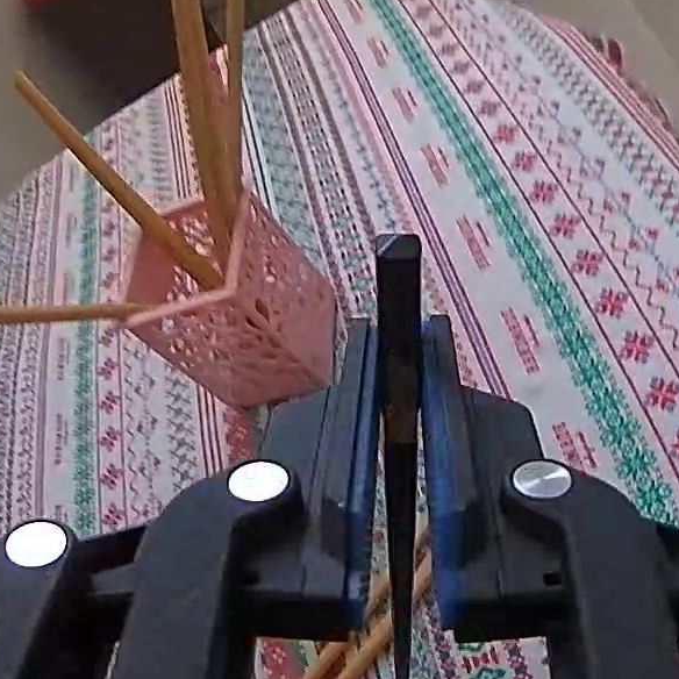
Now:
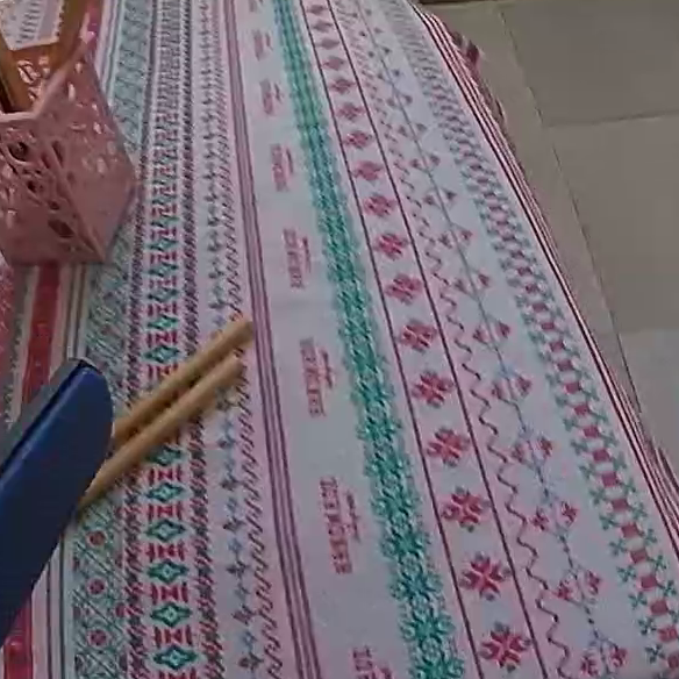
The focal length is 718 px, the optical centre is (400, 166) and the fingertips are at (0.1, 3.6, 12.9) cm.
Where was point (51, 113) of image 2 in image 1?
[244, 278]
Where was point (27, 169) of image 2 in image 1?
[233, 333]
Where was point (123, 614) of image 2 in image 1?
out of view
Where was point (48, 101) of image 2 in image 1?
[237, 271]
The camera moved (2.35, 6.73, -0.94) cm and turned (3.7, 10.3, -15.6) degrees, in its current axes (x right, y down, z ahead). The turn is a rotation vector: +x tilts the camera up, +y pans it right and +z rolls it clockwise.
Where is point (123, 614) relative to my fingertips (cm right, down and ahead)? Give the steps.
Match in image 1: out of view, so can't triangulate
Depth by eye ≈ 21.8 cm
Right of the camera ≈ -10.5 cm
Down from the camera ≈ 17.0 cm
From the fingertips = (right, down, depth) - fingertips = (-10.5, 17.0, 21.8) - (0.1, 3.6, 12.9) = (-10.6, 13.4, 8.9) cm
Is that point where the fingertips would close? no
